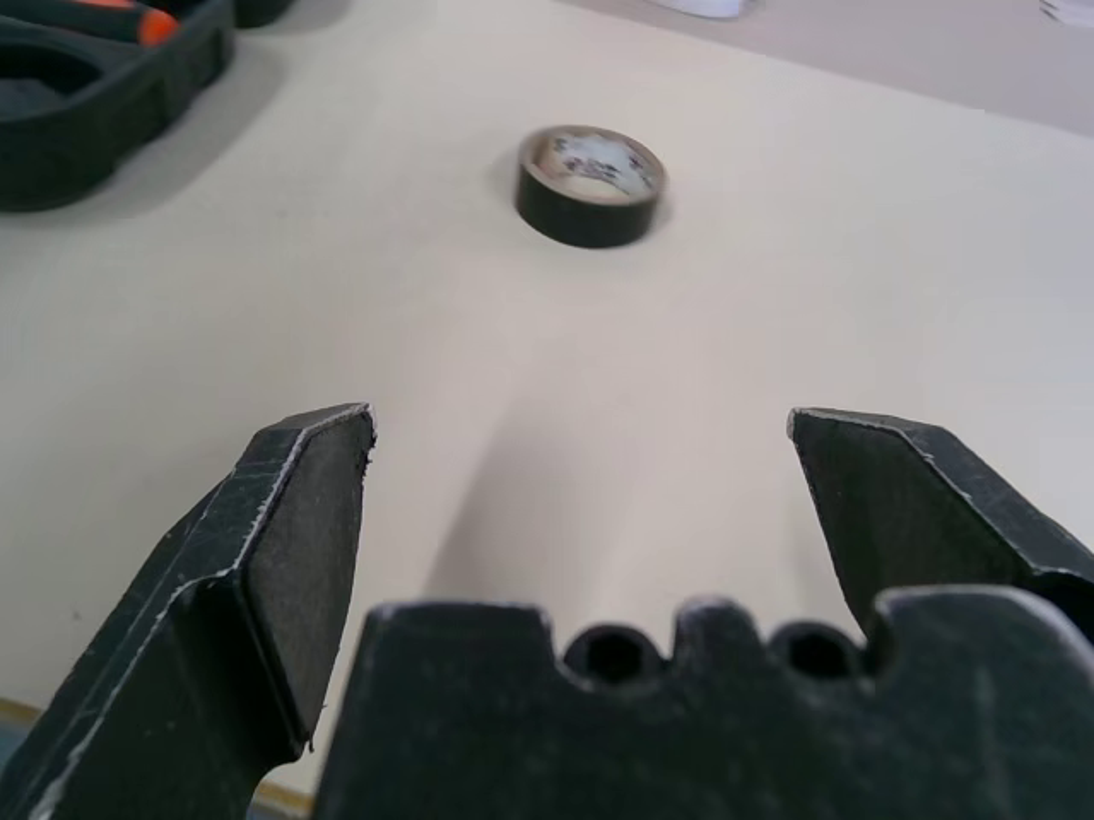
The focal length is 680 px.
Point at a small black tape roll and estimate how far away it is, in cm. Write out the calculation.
Location: (590, 188)
Edge pixels: (519, 183), (662, 191)
Apparent span = sqrt((662 - 519)^2 + (191 - 183)^2) = 143 px
Real span: about 4.7 cm
Depth = focal length * real span / apparent span = 680 * 4.7 / 143 = 22.3 cm
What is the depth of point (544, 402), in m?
0.169
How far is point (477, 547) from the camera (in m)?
0.141
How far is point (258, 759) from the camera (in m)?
0.067
